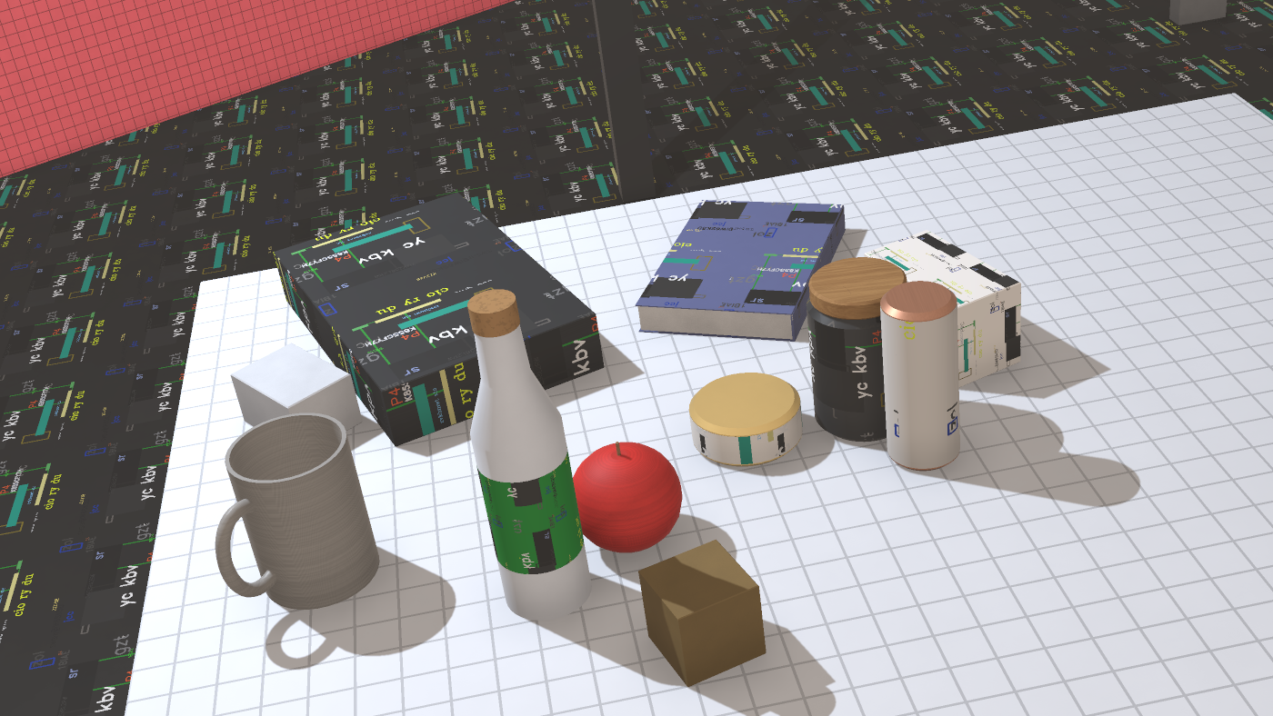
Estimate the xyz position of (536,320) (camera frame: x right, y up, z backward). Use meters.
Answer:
(-0.082, 0.031, -1.300)

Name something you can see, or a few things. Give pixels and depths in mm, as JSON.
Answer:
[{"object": "can", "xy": [921, 374], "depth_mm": 1099}, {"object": "block", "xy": [295, 388], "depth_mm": 1265}]

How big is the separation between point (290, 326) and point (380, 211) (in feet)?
6.99

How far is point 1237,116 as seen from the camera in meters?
1.59

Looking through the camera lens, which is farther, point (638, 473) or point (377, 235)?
point (377, 235)

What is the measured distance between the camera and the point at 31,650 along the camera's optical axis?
2.36m

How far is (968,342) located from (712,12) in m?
3.34

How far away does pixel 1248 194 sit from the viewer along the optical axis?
1446 mm

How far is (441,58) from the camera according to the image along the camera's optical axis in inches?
172.04

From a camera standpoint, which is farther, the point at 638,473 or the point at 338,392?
the point at 338,392

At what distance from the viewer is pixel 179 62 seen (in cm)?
418.5

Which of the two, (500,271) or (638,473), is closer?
(638,473)

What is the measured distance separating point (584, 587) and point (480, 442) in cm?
13.9

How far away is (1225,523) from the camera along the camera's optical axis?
105.5 cm

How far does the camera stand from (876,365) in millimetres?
1145

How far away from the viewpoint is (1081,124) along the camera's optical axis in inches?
63.77

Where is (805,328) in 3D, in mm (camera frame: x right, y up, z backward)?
(144, 25, -1340)

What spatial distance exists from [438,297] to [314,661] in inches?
15.79
